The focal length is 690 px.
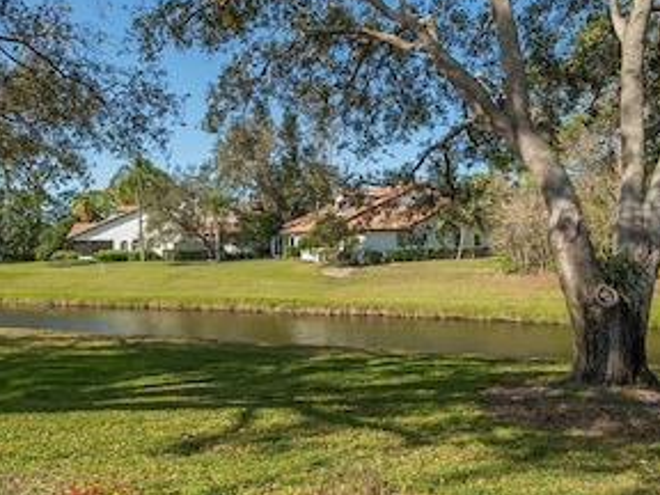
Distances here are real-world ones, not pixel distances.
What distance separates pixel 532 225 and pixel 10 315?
19586 millimetres

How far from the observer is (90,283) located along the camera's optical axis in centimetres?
3298

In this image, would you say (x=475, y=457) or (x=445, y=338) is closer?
(x=475, y=457)

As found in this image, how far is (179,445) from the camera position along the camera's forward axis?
5.67m

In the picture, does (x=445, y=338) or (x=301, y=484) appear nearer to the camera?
(x=301, y=484)

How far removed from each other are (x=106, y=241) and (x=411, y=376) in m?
53.7

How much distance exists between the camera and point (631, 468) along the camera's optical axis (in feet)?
16.4

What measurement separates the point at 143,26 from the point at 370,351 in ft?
22.3

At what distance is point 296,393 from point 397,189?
3322mm

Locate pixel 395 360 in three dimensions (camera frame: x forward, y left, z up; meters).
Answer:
(11.09, -1.05, -1.83)

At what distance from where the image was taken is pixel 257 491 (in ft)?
14.5

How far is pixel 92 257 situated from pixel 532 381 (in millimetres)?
46667

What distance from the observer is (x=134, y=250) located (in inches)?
2049

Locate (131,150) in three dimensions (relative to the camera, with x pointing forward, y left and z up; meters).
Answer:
(9.29, 2.65, 1.29)

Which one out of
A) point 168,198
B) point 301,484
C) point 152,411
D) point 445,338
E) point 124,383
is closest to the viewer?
point 301,484

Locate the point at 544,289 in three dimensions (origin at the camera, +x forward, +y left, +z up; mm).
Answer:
(25273, -7809, -1571)

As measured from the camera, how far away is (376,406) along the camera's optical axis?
723 cm

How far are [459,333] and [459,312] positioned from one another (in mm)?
3391

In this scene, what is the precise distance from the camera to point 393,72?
9.96 m

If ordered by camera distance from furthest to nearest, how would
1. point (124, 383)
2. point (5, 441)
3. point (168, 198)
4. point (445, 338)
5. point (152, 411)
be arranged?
point (168, 198)
point (445, 338)
point (124, 383)
point (152, 411)
point (5, 441)

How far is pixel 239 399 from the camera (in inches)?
298

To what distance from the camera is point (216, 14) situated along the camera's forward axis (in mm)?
8749

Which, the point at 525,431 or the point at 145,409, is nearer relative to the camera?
the point at 525,431
